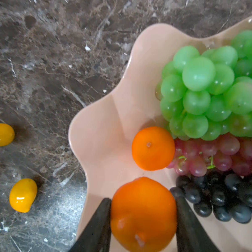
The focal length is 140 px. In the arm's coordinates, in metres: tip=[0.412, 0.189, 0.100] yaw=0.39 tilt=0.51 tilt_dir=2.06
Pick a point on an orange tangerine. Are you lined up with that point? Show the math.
Orange tangerine: at (143, 217)
Going straight down, the gripper lands at: (142, 205)
Error right in the image ≈ 0.002 m
Error up in the image ≈ 0.004 m
Image right, in the arm's axes = (cos(yaw), sin(yaw)) = (cos(0.39), sin(0.39)) = (0.925, 0.380)
Image up, in the arm's axes = (-sin(yaw), cos(yaw)) = (-0.380, 0.925)
Move = error right × image right + error up × image up = 0.002 × (0.925, 0.380) + 0.004 × (-0.380, 0.925) = (0.000, 0.004) m
New position = tip + move = (0.412, 0.189) + (0.000, 0.004) = (0.412, 0.193) m
Length of the move = √(0.000² + 0.004²) = 0.004 m
Lined up (within 0.02 m)? 0.004 < 0.02, so yes
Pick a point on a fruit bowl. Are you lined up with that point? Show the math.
Fruit bowl: at (100, 135)
Going straight down, the gripper lands at: (142, 205)
Error right in the image ≈ -0.041 m
Error up in the image ≈ 0.043 m
Image right, in the arm's axes = (cos(yaw), sin(yaw)) = (cos(0.39), sin(0.39)) = (0.925, 0.380)
Image up, in the arm's axes = (-sin(yaw), cos(yaw)) = (-0.380, 0.925)
Move = error right × image right + error up × image up = -0.041 × (0.925, 0.380) + 0.043 × (-0.380, 0.925) = (-0.054, 0.024) m
New position = tip + move = (0.412, 0.189) + (-0.054, 0.024) = (0.358, 0.213) m
Length of the move = √((-0.054)² + 0.024²) = 0.059 m
Lined up (within 0.02 m)? 0.059 ≥ 0.02, so no
